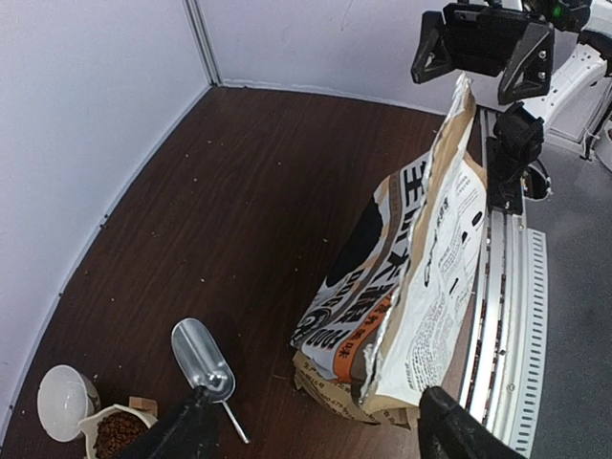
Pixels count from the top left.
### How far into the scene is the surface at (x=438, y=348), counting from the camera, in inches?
Approx. 9.8 in

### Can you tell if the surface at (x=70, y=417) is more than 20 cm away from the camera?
Yes

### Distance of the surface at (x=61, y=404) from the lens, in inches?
Approx. 13.8 in

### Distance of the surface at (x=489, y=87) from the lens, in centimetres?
Approx. 61.1 cm

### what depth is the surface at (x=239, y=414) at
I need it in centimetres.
Approx. 37.9 cm

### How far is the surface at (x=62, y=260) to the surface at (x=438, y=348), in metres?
Approx. 0.666 m

